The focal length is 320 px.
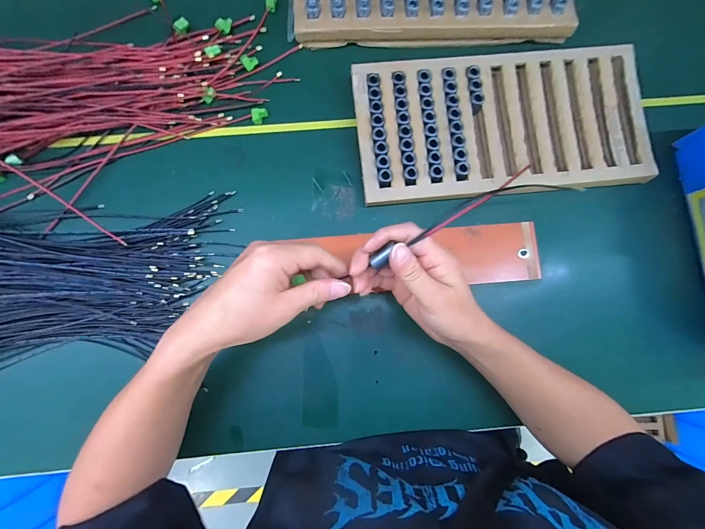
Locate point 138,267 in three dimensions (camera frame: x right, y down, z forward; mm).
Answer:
(-253, 3, 378)

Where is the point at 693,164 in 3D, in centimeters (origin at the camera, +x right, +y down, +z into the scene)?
(41.9, -12.3, 39.3)

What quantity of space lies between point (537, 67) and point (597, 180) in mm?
164

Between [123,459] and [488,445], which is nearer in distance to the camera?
[123,459]

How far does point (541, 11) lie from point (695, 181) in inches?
11.28

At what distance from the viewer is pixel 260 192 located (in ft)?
1.338

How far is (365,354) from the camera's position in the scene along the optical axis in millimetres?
392

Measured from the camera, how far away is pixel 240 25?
431mm

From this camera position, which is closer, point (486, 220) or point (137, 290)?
point (137, 290)

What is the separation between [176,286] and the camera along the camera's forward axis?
377 millimetres

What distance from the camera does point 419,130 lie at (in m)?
0.390

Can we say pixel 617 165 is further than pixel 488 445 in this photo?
Yes

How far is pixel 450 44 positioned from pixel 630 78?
234 millimetres

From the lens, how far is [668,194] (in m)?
0.420

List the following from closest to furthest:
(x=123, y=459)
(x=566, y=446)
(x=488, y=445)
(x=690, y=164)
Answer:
1. (x=123, y=459)
2. (x=566, y=446)
3. (x=488, y=445)
4. (x=690, y=164)

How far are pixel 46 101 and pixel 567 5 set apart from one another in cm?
65.8

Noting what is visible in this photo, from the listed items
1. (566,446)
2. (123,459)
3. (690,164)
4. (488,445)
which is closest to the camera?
(123,459)

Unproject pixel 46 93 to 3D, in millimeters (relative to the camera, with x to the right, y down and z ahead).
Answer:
(-364, -204, 381)

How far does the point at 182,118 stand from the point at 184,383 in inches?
12.86

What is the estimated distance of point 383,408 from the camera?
385 mm

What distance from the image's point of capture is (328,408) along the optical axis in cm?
38.1

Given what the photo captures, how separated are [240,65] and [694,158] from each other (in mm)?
579

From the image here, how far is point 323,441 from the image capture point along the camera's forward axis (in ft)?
1.223
